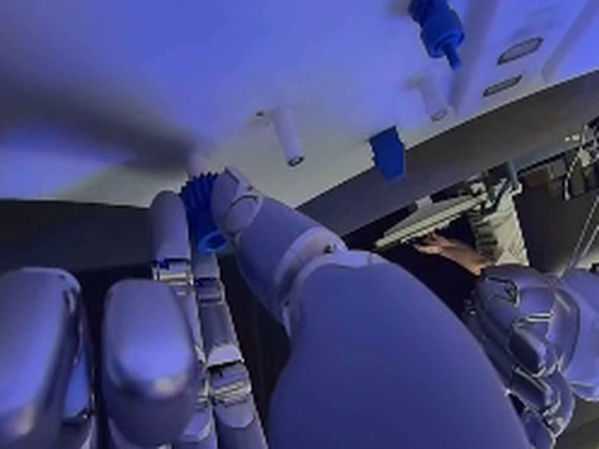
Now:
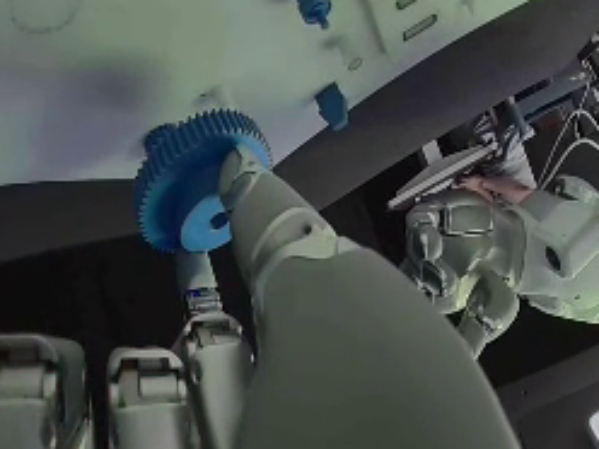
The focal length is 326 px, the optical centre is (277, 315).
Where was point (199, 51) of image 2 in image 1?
[279, 53]
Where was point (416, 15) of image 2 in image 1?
[507, 73]
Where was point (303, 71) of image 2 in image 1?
[374, 108]
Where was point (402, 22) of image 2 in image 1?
[492, 77]
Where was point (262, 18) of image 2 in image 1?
[374, 35]
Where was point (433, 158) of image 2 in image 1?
[424, 204]
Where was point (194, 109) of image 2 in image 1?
[245, 133]
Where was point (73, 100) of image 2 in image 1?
[85, 83]
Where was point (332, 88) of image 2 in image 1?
[390, 132]
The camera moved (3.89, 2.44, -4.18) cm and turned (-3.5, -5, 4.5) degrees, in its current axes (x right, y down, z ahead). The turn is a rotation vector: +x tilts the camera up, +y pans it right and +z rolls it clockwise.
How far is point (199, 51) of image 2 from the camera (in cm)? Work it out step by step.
Same point in image 1: (279, 53)
Lens distortion: too large to triangulate
Estimated depth: about 12.9 cm
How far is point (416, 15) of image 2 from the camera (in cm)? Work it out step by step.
Same point in image 1: (507, 73)
Lens distortion: too large to triangulate
Estimated depth: about 15.2 cm
